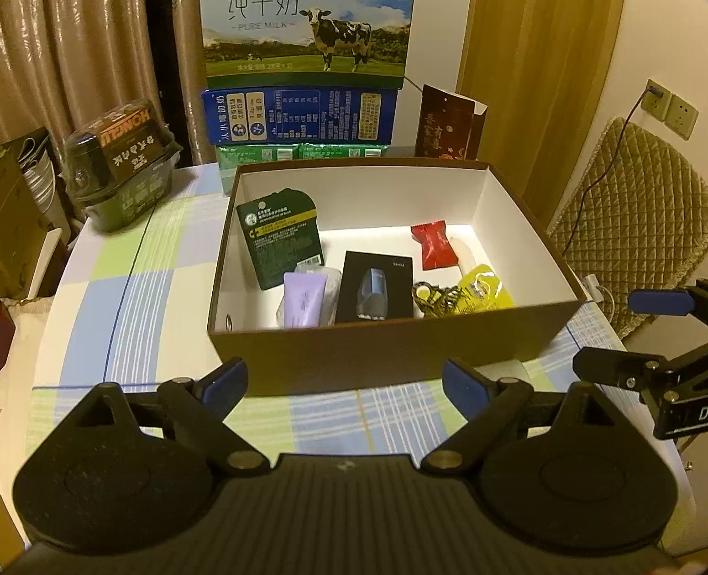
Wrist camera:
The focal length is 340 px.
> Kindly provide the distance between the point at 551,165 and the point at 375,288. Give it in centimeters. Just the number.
80.0
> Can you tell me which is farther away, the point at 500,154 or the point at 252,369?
point at 500,154
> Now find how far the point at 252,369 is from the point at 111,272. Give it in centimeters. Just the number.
31.0
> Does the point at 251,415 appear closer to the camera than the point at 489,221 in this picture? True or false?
true
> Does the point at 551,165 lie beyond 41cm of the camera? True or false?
true
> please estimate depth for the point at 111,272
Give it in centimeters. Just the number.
40.1
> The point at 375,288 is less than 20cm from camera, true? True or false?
false
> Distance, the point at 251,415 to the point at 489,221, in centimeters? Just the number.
39.1
